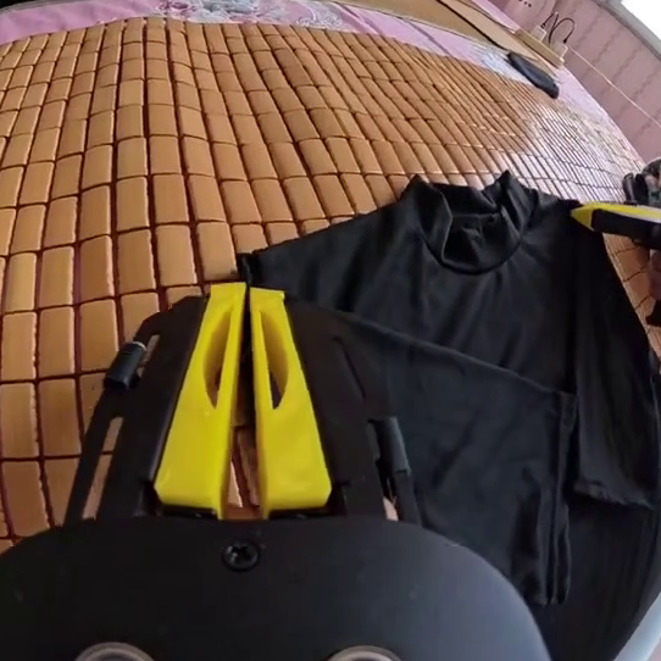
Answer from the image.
Operator: For this image, determine the depth of pixel column 181, row 221. Use cm. No need to be exact. Just the number.
Robot: 19
Operator: Distance between pixel column 181, row 221 and pixel column 295, row 278 please
Use cm. No need to be exact. Just the number.
Robot: 8
Operator: What distance is pixel column 295, row 278 from the camera at (cm)? No need to be exact. Just the number.
Robot: 21
Operator: Now find how far pixel column 281, row 160 is from pixel column 187, row 79. Use cm. No need to be exact. Just the number.
Robot: 13
Operator: Which one is more in the foreground, pixel column 281, row 160 or pixel column 22, row 188?
Robot: pixel column 22, row 188
Operator: Could you work out the distance between pixel column 444, row 196 and pixel column 212, row 84 (cm)? No need to be exact. Just the number.
Robot: 24
